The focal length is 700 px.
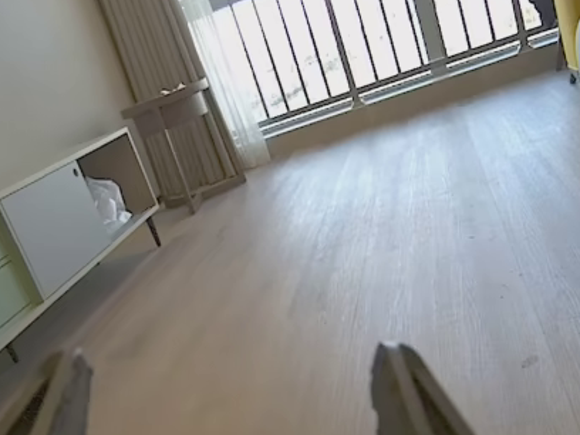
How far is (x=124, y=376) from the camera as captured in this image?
5.420ft

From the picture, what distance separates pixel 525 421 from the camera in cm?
103.0

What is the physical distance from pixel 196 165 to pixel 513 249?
198.3cm

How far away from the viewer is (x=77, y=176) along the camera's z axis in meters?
2.21

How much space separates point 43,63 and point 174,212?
2.821 feet

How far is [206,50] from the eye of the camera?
3.40 m

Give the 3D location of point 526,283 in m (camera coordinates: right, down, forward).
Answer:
(0.462, 0.132, 1.425)

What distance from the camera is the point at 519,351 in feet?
3.95

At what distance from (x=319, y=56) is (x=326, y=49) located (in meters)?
0.05

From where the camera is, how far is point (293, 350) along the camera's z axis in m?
1.49

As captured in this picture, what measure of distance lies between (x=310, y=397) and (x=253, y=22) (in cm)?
266.6

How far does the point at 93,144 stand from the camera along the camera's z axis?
2426 mm

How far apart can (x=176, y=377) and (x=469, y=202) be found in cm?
94.0

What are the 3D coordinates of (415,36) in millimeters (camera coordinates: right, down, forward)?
(596, -862, 3486)

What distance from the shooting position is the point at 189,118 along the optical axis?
10.422 feet

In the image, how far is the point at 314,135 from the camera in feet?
11.67

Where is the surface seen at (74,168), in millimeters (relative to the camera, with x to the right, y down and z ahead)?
(-685, -155, 2205)
